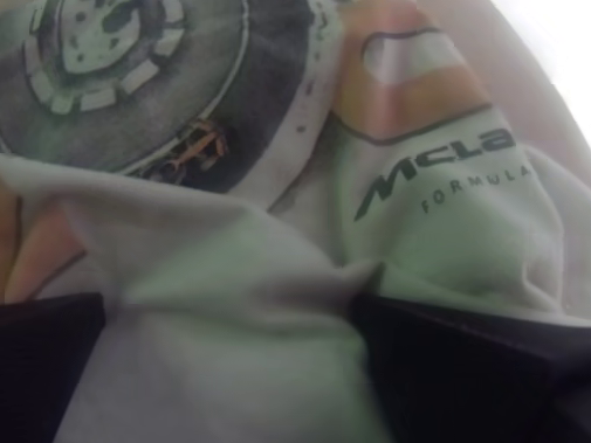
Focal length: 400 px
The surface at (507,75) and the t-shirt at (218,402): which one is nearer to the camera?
the t-shirt at (218,402)
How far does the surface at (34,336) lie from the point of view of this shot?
6.2cm
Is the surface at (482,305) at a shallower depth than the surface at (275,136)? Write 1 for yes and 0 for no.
1
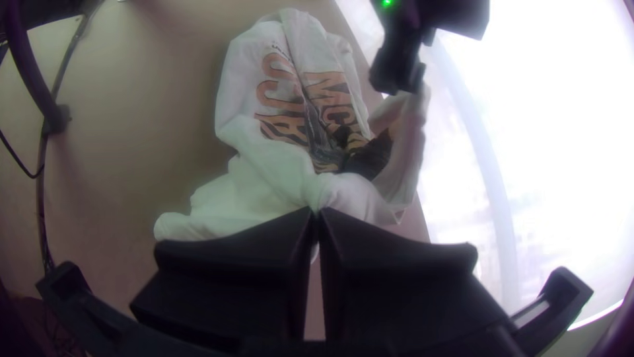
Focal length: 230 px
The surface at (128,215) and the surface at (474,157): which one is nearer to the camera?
the surface at (128,215)
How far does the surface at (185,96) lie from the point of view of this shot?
30.1cm
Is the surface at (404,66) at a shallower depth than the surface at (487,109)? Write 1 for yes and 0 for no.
1
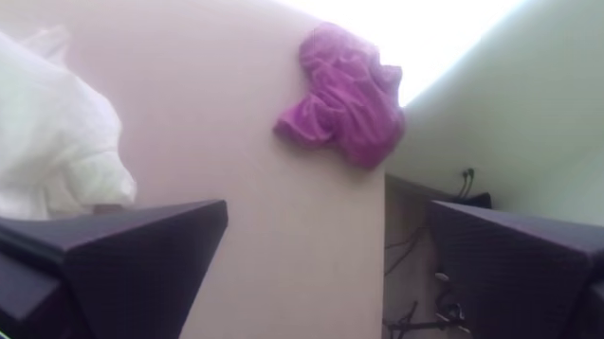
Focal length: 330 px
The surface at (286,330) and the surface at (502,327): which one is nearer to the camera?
the surface at (502,327)
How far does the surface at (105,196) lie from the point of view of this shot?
27.2cm
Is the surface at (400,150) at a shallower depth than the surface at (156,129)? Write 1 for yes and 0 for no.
0
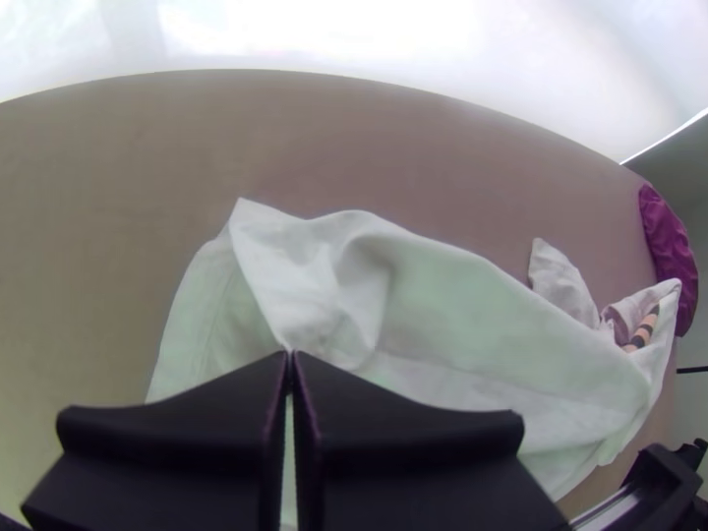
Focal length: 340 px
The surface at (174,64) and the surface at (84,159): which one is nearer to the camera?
the surface at (84,159)
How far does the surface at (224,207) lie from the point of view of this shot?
22.5cm
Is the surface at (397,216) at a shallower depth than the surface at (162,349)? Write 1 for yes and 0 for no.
0
